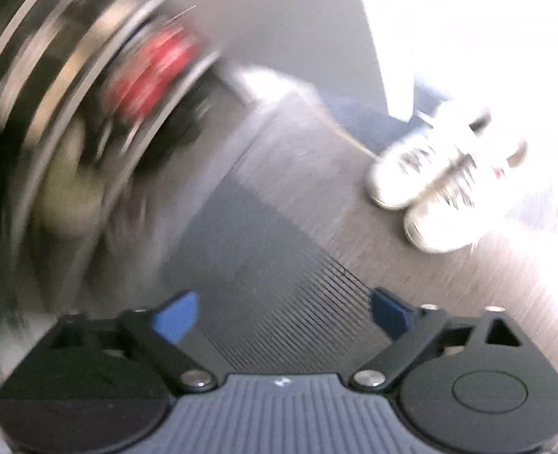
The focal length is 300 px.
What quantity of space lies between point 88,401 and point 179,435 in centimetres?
2.3

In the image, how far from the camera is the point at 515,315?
1.209ft

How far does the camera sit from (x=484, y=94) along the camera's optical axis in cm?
47.7

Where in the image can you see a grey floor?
(279, 223)

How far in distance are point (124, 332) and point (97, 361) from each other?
0.016 metres

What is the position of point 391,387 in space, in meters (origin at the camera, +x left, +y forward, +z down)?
(-0.027, 0.059, 0.038)

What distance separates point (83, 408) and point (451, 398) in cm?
7.9

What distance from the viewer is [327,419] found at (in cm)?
4.8

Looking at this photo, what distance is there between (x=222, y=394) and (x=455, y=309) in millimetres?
482

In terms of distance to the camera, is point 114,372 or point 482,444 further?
point 114,372

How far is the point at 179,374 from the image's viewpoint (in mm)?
62

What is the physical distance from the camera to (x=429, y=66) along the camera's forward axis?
0.546 metres

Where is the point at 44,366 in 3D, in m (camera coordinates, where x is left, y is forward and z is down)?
(0.062, 0.053, 0.036)

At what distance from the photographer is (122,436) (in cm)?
4.0

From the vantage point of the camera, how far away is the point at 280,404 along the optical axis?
5.3 centimetres

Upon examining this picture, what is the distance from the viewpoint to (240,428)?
46 millimetres
